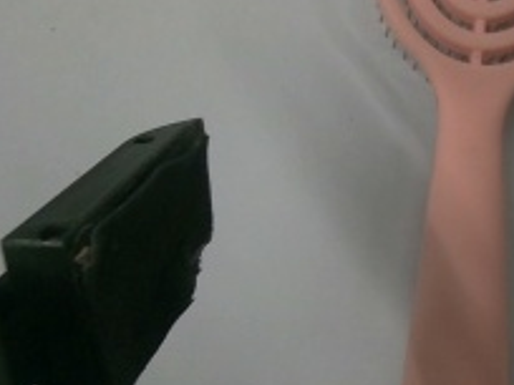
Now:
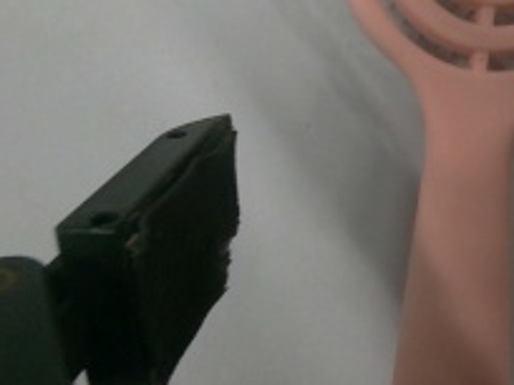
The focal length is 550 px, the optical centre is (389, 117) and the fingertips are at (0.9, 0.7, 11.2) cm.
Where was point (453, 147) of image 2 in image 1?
[459, 123]
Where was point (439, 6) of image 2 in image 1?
[446, 19]
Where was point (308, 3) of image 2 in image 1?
[352, 32]
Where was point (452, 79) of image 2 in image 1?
[457, 70]
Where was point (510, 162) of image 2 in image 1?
[503, 139]
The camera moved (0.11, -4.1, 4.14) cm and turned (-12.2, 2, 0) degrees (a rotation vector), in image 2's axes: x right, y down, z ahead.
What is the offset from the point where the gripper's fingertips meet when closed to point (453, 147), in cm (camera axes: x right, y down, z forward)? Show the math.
Match in image 1: (459, 123)
Lens distortion: small
Without the rotation = (459, 123) rotated by (12.2, -2, 0) degrees = (441, 5)
Parallax in y = 5 - 147 = -142 px
Pixels from centre = 5 - 117 = -112 px
Depth = (focal length * move down - pixels from centre * move ahead) / parallax = (550 * (-4.1) - (-112) * 4.14) / (-142) = (-2255 - (-463.68)) / (-142) = -1791.32 / (-142) = 12.6 cm
Right of the camera = (x - centre x) * depth / focal length = (453 - 389) * 12.6 / 550 = 1.5 cm
Down from the camera = (y - centre y) * depth / focal length = (147 - 117) * 12.6 / 550 = 0.7 cm
Offset = (right, down, depth) - fingertips = (1.5, 0.7, 12.6) - (0.9, 0.7, 11.2) = (0.6, 0.0, 1.4) cm
Would the fingertips close on that exact spot? maybe
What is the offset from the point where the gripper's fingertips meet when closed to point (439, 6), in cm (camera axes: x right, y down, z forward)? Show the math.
Match in image 1: (446, 19)
Lens distortion: small
Without the rotation = (446, 19) rotated by (12.2, -2, 0) degrees = (430, -108)
Parallax in y = -108 - 6 = -114 px
Pixels from centre = -108 - 117 = -225 px
Depth = (focal length * move down - pixels from centre * move ahead) / parallax = (550 * (-4.1) - (-225) * 4.14) / (-114) = (-2255 - (-931.5)) / (-114) = -1323.5 / (-114) = 11.6 cm
Right of the camera = (x - centre x) * depth / focal length = (439 - 389) * 11.6 / 550 = 1.1 cm
Down from the camera = (y - centre y) * depth / focal length = (6 - 117) * 11.6 / 550 = -2.3 cm
Offset = (right, down, depth) - fingertips = (1.1, -2.3, 11.6) - (0.9, 0.7, 11.2) = (0.2, -3.0, 0.4) cm
Would the fingertips close on that exact spot? no
